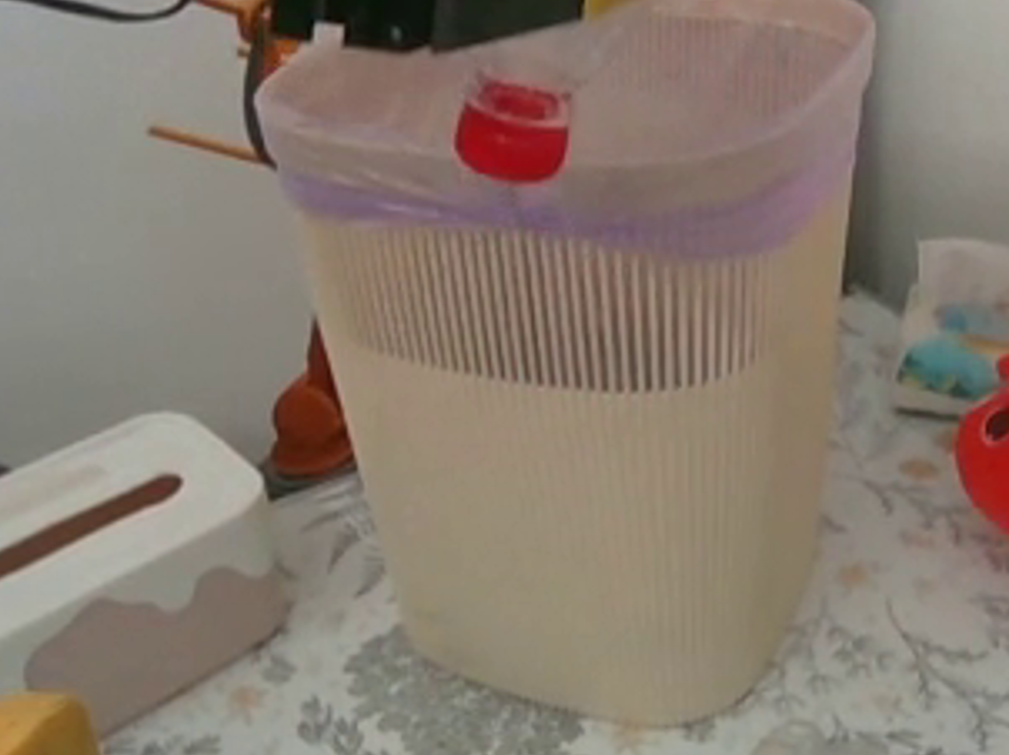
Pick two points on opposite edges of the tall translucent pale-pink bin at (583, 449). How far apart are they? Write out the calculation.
True size: about 22.6 cm
Edges: (318, 308), (832, 367)
Apparent size = sqrt((832 - 318)^2 + (367 - 308)^2) = 517 px
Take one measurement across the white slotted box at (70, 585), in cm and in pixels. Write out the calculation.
True size: about 14.6 cm
Edges: (19, 469), (130, 720)
Apparent size = sqrt((130 - 19)^2 + (720 - 469)^2) = 274 px
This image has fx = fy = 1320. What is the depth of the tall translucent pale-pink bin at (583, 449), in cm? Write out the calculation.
Depth = focal length * true size / apparent size = 1320 * 22.6 / 517 = 57.7 cm
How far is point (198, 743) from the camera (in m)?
0.636
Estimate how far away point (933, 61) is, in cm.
94.1
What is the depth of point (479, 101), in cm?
36.7
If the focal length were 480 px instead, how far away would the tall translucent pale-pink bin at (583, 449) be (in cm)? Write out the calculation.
Depth = focal length * true size / apparent size = 480 * 22.6 / 517 = 21.0 cm
